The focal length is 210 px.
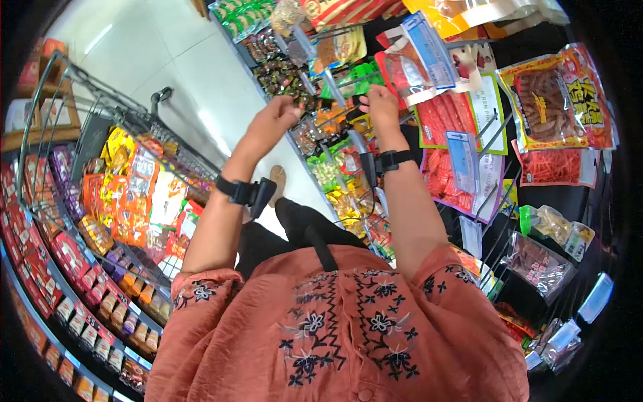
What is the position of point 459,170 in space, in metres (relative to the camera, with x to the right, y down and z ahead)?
(0.192, -0.036, 0.211)

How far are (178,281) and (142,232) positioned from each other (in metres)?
0.530

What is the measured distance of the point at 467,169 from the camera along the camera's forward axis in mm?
196

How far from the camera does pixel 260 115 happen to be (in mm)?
330

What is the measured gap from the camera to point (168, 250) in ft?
2.011

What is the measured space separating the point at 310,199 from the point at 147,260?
91.0cm

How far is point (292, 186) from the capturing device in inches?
48.39

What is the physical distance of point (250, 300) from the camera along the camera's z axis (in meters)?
0.237

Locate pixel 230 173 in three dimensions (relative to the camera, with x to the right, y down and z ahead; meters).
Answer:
(-0.121, -0.040, 0.297)

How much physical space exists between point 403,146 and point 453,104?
0.173 meters

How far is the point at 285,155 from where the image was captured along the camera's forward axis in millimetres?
1181

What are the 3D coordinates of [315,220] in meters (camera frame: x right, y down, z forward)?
(0.024, 0.080, 0.777)

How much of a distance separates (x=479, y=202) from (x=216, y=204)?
1.626ft

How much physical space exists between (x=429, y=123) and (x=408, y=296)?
1.358 feet

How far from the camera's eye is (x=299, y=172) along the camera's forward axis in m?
1.189

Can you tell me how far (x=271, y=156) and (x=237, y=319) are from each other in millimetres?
1066

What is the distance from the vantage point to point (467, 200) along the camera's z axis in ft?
1.171

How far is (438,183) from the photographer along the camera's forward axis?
1.424ft
